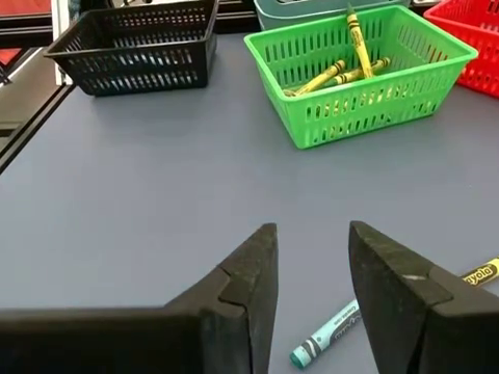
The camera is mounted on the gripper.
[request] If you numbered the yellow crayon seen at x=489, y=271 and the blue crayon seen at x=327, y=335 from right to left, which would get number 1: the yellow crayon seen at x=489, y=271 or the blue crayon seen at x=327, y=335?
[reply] The yellow crayon
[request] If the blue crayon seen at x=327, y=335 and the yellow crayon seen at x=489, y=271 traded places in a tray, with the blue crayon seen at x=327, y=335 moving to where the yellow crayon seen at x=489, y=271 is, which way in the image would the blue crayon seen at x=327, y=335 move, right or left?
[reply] Right
